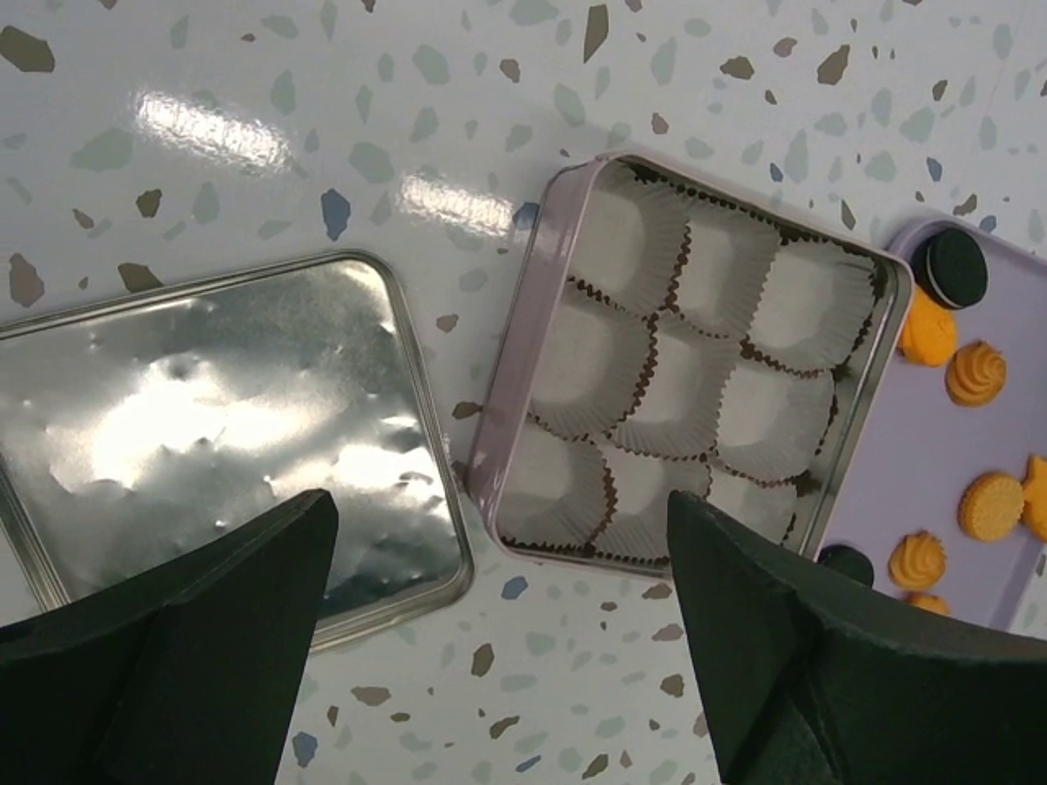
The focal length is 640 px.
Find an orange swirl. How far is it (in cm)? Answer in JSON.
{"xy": [975, 376], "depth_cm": 39.5}
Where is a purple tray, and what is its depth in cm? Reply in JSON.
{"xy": [925, 448], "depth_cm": 40.9}
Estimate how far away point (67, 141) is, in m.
0.25
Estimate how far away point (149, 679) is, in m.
0.07
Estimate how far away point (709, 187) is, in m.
0.27
